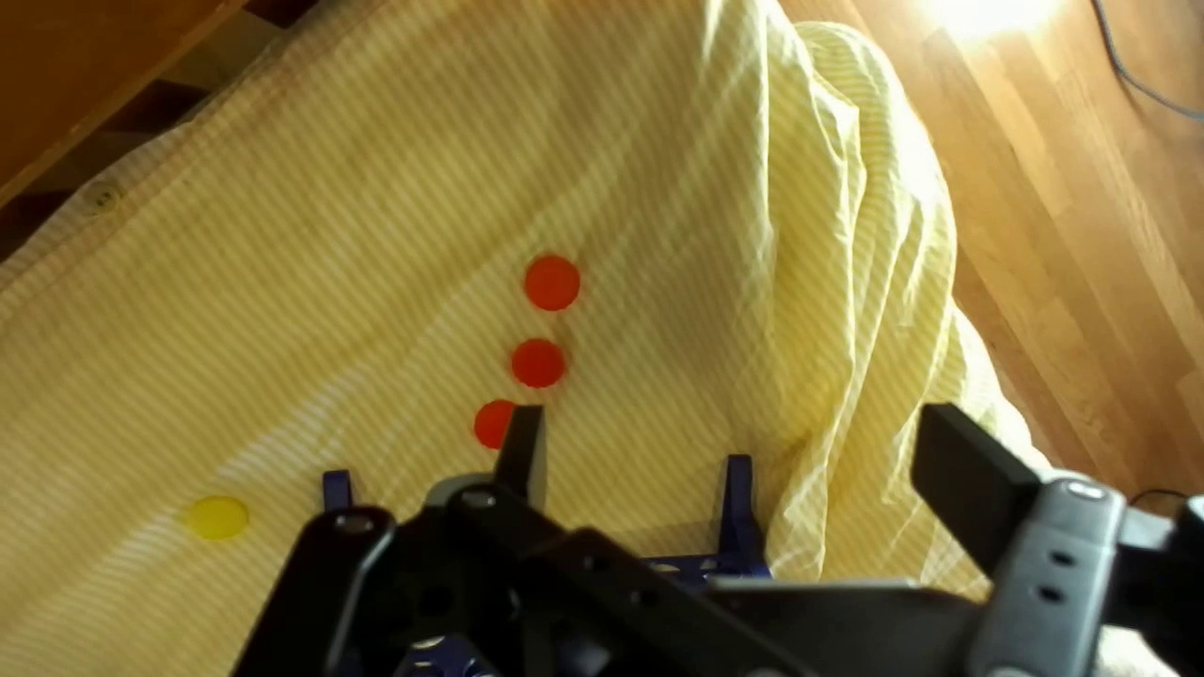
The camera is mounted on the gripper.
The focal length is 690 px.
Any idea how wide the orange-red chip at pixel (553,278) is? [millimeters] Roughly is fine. About 32 millimetres across.
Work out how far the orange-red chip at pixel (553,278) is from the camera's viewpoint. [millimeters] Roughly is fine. The depth is 401 millimetres.
